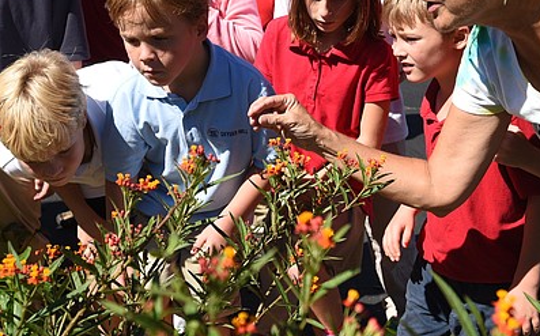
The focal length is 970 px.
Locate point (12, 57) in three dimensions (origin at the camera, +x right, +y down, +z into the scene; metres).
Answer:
(-0.95, -0.41, 3.65)

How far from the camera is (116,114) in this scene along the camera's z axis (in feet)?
10.3

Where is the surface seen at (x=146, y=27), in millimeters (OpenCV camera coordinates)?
(-381, -432, 3026)

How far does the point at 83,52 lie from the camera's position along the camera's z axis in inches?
146

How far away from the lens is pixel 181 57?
3.07m

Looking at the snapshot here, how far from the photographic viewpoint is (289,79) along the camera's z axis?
3614mm

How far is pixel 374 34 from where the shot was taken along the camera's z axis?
3.55m

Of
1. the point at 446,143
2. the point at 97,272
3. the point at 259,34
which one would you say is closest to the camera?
the point at 97,272

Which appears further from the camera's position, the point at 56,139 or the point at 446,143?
the point at 56,139

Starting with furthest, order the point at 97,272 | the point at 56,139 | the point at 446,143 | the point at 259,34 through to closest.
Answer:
1. the point at 259,34
2. the point at 56,139
3. the point at 446,143
4. the point at 97,272

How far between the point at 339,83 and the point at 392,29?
423mm

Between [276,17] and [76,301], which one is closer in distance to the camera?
[76,301]

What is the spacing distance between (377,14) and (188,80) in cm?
83

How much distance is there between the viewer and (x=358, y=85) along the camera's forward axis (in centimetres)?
348

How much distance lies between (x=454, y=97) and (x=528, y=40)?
29cm

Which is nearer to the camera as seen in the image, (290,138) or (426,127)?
(290,138)

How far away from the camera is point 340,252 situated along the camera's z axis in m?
3.35

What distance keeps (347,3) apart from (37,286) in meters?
1.94

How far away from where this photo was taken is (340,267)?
3.53 metres

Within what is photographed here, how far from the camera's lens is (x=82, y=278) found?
2037 millimetres

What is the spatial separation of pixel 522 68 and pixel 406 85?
17.6 feet

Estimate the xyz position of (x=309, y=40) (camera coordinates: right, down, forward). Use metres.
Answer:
(0.14, -0.46, 3.52)

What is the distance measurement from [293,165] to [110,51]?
2314 millimetres
